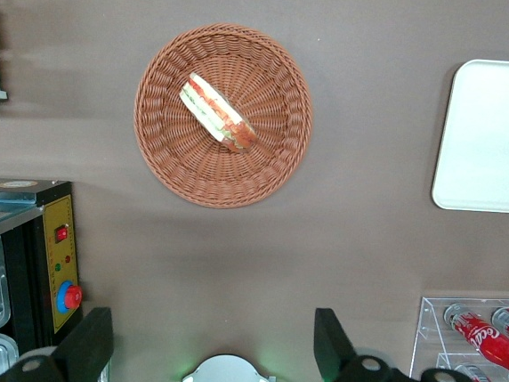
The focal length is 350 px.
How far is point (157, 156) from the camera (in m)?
0.60
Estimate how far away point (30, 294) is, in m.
0.56
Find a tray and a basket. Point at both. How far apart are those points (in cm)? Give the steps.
Tray: pixel (484, 136), depth ≈ 62.1 cm
Basket: pixel (168, 154), depth ≈ 61.5 cm
Offset in the image plane ≈ 57.1 cm
Depth offset = 62.1 - 61.5 = 0.6 cm
Straight-line distance = sqrt(offset in the image plane^2 + depth offset^2) = sqrt(57.1^2 + 0.6^2) = 57.1 cm
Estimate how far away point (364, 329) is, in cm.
71.9
